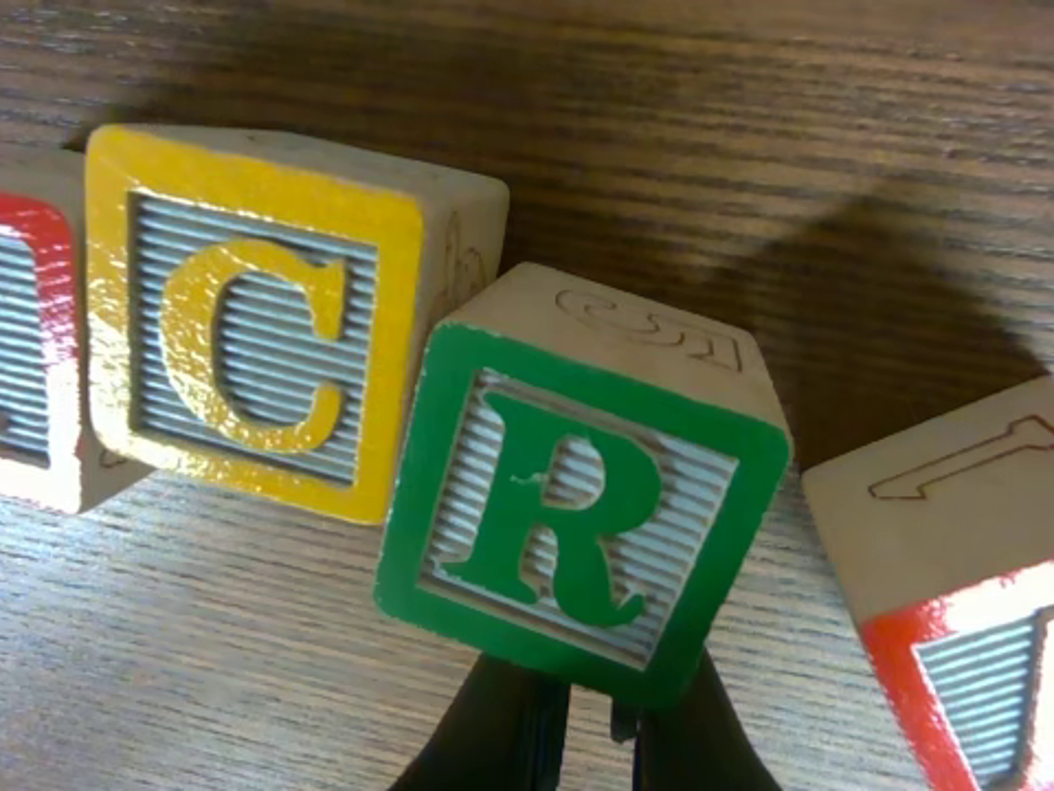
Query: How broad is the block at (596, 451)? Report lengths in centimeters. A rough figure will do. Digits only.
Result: 3
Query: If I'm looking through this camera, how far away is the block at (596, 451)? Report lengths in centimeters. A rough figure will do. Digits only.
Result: 6
